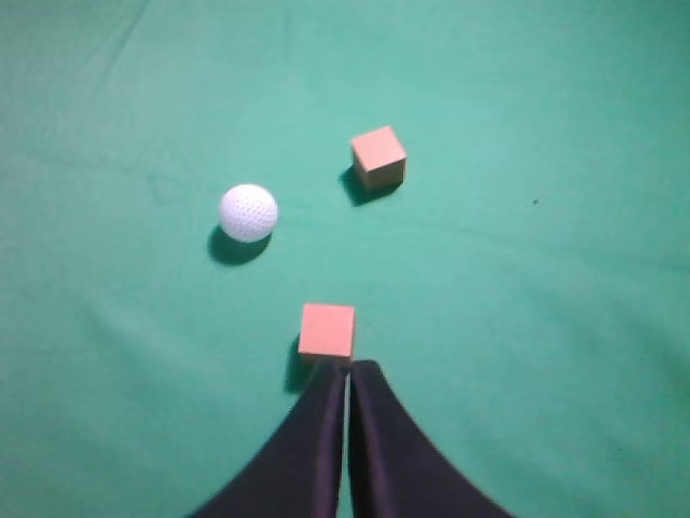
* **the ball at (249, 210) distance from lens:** 344 mm
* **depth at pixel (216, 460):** 309 mm
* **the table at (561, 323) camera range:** 338 mm
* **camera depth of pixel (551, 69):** 443 mm
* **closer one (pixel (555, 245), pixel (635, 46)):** Pixel (555, 245)
